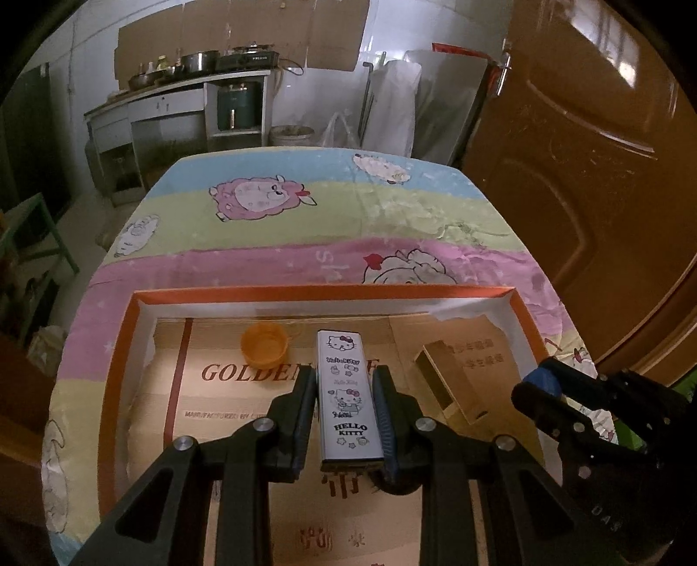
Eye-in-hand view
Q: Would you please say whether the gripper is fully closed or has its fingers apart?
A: The gripper's fingers are apart, with a slim white box between them.
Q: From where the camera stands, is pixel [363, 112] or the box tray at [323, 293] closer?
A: the box tray at [323, 293]
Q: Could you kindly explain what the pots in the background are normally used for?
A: They are normally used for cooking food.
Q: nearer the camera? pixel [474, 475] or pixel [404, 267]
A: pixel [474, 475]
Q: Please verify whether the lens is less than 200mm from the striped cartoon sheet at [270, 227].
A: nope
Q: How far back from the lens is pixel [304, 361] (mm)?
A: 167mm
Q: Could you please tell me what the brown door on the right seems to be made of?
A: It seems to be made of polished wood.
